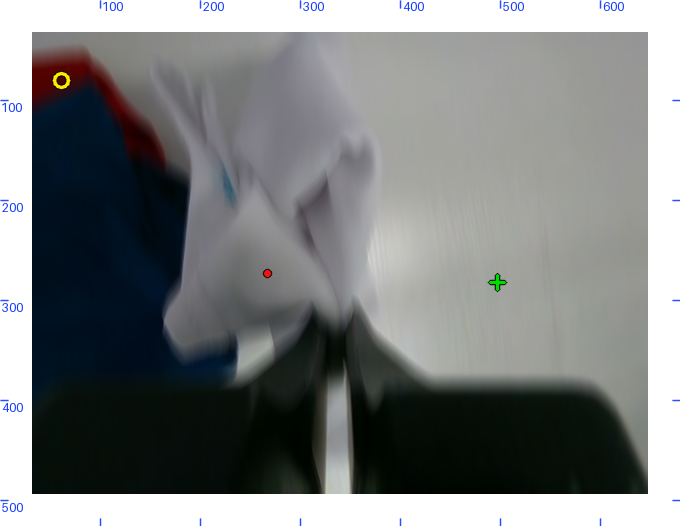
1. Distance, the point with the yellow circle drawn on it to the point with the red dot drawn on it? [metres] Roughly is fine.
0.21 metres
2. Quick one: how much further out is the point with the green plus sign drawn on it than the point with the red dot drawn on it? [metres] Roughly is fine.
0.24 metres
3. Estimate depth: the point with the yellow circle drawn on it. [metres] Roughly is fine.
0.23 metres
